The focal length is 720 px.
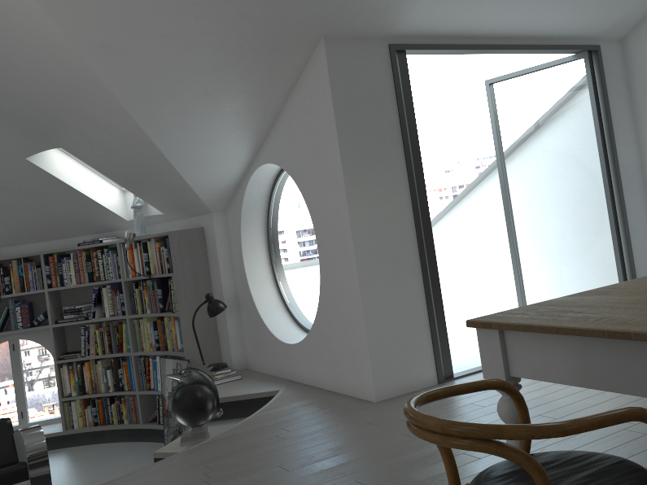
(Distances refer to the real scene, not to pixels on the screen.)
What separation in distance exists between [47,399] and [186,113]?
93.4 feet

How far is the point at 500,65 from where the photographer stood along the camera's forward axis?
1982 centimetres

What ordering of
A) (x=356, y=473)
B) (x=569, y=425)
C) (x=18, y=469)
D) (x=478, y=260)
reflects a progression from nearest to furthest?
(x=569, y=425)
(x=356, y=473)
(x=18, y=469)
(x=478, y=260)

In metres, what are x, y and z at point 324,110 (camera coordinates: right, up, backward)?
(0.01, 0.90, -4.88)

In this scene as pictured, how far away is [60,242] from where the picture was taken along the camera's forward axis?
316 inches

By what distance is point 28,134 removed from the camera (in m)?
6.40

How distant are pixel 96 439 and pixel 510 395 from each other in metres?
6.53

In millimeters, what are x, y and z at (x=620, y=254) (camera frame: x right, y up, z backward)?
(2507, -100, -6025)

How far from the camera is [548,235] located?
2638 cm

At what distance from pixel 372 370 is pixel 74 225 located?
434 centimetres

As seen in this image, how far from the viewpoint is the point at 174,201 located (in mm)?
6831

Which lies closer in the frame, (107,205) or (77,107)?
(77,107)

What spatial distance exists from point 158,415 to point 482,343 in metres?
5.54

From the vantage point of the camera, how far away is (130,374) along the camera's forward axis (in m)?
7.55

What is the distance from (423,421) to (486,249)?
6945mm

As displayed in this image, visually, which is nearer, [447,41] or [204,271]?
[447,41]

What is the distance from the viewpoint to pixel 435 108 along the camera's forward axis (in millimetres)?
20531

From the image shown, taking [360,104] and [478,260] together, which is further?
[478,260]

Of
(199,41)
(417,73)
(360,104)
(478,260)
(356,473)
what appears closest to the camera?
(356,473)

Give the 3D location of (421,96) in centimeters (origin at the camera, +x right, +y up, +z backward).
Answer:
(285, 422, -2057)

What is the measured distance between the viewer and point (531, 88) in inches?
1446

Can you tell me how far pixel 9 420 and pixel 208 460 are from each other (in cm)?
282

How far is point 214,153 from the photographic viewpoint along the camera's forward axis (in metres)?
5.72
